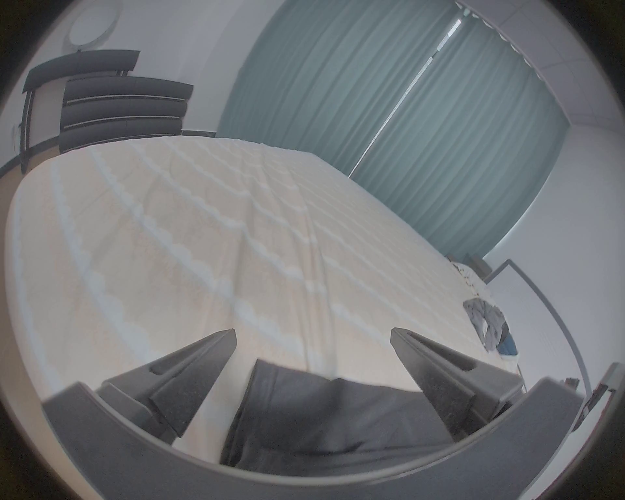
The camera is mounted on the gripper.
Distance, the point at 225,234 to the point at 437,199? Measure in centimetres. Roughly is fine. ~173 centimetres
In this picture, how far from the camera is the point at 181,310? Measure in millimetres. 105 millimetres or so.
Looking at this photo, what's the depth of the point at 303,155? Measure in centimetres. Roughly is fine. Roughly 90 centimetres.
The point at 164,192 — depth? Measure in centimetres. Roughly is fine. 17 centimetres.
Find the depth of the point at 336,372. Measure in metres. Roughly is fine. The camera is 0.13 metres from the point at 336,372.
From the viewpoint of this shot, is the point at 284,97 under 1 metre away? No
